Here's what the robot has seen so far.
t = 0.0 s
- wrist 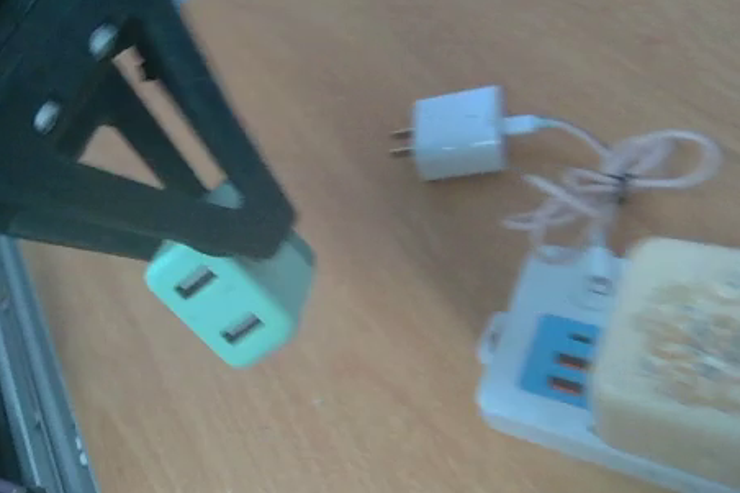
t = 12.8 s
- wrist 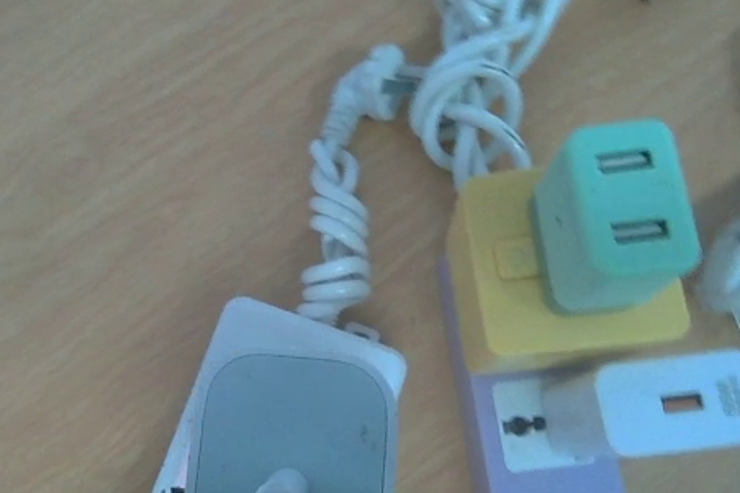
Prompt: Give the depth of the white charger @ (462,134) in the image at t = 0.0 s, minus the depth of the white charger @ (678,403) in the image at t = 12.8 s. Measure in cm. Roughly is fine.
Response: 12 centimetres

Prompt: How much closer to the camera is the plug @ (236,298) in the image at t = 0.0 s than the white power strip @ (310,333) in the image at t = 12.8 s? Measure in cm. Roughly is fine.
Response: 9 centimetres

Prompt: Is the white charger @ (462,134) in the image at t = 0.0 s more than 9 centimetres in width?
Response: nope

